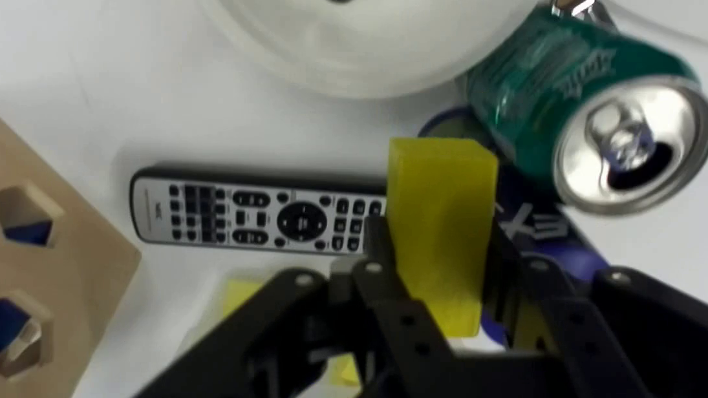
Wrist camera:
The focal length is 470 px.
(1) Given the black-and-silver remote control at <258, 214> and pixel <600, 34>, return the one farther from the camera.
Solution: The black-and-silver remote control at <258, 214> is further.
(2) Pixel <460, 122> or pixel <438, 16>, farther from camera?
Solution: Pixel <460, 122> lies farther out.
(3) How far away does pixel <33, 194> sit from the point where this was shot (m)? Roughly is fine.
Solution: About 0.26 m from the camera.
(4) What's the z-distance of the green metal soda can at <569, 81> from the camera (m)? Roughly is fine.
Solution: That's 0.16 m.
